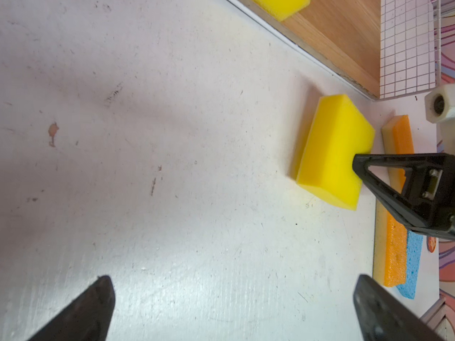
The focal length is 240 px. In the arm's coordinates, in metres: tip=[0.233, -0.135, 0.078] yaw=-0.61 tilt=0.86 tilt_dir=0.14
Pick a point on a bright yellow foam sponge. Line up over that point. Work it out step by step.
Bright yellow foam sponge: at (341, 133)
Spot straight below the gripper: (155, 249)
Offset right in the picture ≈ 0.164 m
Offset up in the picture ≈ 0.076 m
Picture right, in the arm's axes = (cos(yaw), sin(yaw)) = (cos(-0.61), sin(-0.61)) = (0.820, -0.573)
Picture up, in the arm's axes = (-sin(yaw), cos(yaw)) = (0.573, 0.820)
Move = offset right × picture right + offset up × picture up = 0.164 × (0.820, -0.573) + 0.076 × (0.573, 0.820) = (0.178, -0.032) m
New position = tip + move = (0.233, -0.135) + (0.178, -0.032) = (0.411, -0.167) m
Length of the move = √(0.178² + (-0.032)²) = 0.181 m
Lined up before moving (within 0.02 m)? 0.181 ≥ 0.02, so no
